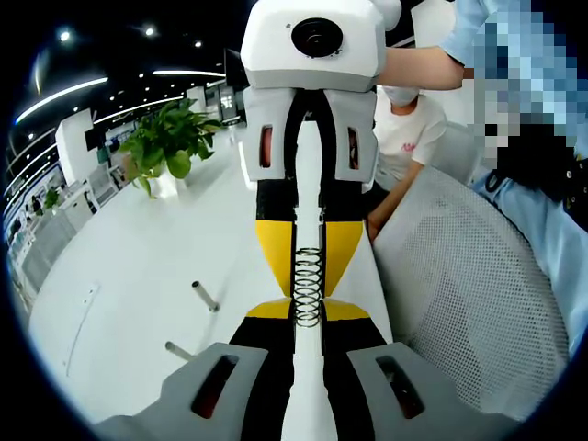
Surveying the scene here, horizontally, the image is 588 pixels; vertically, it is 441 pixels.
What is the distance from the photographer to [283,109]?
10.0 cm

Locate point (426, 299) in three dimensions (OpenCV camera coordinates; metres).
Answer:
(0.152, 0.104, 0.187)

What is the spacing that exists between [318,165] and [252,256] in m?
0.414

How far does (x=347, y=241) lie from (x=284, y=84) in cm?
9.7

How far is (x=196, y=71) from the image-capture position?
3.899 metres

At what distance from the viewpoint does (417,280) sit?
0.681 ft

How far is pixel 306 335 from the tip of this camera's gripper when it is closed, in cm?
11.7

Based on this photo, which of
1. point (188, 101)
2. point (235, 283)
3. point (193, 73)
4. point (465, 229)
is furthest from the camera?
point (193, 73)

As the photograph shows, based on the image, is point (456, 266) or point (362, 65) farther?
point (456, 266)

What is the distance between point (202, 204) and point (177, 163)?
0.494 feet

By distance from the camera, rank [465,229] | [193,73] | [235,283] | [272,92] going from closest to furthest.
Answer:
[272,92], [465,229], [235,283], [193,73]

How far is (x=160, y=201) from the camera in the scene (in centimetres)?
53.1

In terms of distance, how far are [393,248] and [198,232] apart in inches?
14.86

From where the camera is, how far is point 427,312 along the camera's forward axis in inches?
7.09

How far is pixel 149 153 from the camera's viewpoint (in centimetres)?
40.9

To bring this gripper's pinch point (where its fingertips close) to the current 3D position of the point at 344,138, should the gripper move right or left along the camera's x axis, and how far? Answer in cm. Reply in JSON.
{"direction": "right", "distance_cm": 1.9}

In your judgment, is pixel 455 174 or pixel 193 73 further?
pixel 193 73

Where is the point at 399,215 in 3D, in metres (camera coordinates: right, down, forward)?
(0.145, 0.000, 0.269)

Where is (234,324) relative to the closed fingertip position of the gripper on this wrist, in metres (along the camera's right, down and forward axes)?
(-0.092, 0.083, 0.096)

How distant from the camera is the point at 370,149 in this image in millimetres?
103

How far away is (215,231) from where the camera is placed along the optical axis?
37.6 cm

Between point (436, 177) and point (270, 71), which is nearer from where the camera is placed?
point (270, 71)

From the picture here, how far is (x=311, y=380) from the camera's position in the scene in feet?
0.493

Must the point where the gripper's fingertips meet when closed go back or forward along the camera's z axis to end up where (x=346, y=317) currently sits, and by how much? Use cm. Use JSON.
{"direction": "back", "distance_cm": 3.2}

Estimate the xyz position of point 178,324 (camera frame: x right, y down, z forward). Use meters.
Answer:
(-0.177, 0.156, 0.202)

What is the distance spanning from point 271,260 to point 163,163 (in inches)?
22.56

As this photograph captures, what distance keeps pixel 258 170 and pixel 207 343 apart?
0.227 m
